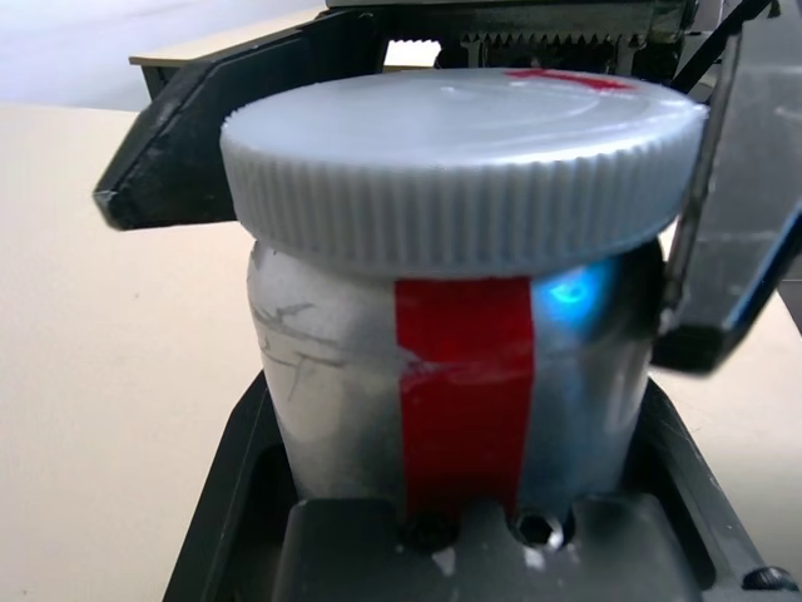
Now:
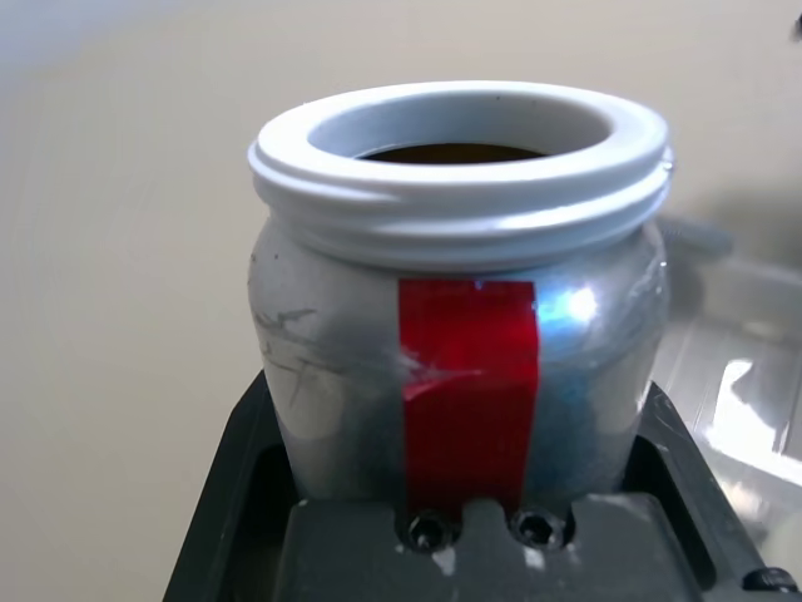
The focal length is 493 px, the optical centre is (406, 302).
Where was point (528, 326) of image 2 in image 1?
moved
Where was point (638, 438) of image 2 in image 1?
on the gripper
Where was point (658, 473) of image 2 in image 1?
on the gripper
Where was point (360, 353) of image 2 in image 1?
moved
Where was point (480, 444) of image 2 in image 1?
on the gripper
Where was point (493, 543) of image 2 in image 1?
on the gripper
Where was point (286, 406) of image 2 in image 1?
on the gripper
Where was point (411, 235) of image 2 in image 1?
moved
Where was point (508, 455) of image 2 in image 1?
on the gripper
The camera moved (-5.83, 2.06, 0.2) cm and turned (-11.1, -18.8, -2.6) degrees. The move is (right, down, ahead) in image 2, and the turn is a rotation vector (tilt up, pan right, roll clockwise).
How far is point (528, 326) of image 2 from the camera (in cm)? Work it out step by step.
In image 1: it moved, so can't triangulate
Estimated depth ≈ 5.7 cm
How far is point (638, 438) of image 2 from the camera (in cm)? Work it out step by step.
In image 1: it moves with the camera, so can't triangulate
Estimated depth ≈ 7.8 cm
